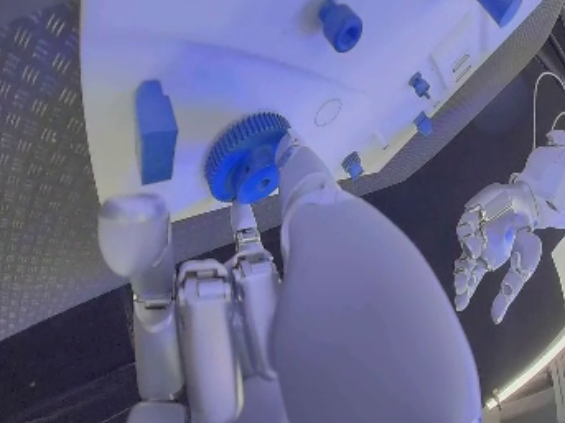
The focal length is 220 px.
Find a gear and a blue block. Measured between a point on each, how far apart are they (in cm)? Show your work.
Gear: at (246, 157), depth ≈ 11.9 cm
Blue block: at (157, 130), depth ≈ 5.9 cm
Offset in the image plane ≈ 1.7 cm
Depth offset = 11.9 − 5.9 = 6.0 cm
Distance = √(offset in the image plane² + depth offset²) = √(1.7² + 6.0²) = 6.2 cm
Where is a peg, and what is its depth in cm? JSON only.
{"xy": [341, 25], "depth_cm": 6.3}
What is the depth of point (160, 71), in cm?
6.4
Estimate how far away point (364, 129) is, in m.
0.214
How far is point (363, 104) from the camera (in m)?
0.173
